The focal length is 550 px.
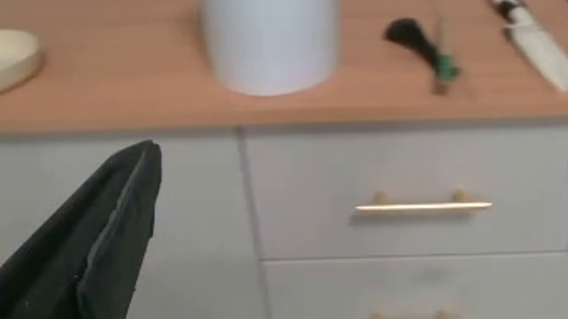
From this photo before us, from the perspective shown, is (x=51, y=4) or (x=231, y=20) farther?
(x=51, y=4)

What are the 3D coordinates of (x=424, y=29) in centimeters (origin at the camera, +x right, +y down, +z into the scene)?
(17.0, -15.6, 65.4)

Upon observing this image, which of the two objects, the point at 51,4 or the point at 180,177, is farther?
the point at 51,4

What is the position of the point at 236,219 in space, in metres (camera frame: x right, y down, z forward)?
(-0.053, 0.069, 0.641)

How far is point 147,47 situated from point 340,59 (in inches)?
9.22

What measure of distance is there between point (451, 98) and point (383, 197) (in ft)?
0.45

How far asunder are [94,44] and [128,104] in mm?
178

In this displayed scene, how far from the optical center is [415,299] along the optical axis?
2.338 ft

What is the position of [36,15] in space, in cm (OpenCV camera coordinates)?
(-34.0, -19.9, 79.8)

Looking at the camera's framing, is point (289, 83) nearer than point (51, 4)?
Yes

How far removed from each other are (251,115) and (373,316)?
1.177ft

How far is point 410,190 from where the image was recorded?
1.975ft

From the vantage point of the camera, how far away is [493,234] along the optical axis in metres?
0.64

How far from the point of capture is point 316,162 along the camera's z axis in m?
0.58

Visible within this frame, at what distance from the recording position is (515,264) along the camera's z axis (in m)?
0.67

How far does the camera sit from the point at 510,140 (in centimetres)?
55.3

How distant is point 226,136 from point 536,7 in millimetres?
443

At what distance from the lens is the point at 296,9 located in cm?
50.9

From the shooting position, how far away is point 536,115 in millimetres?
521

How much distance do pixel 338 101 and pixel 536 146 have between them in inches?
8.45

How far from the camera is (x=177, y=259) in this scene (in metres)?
0.69
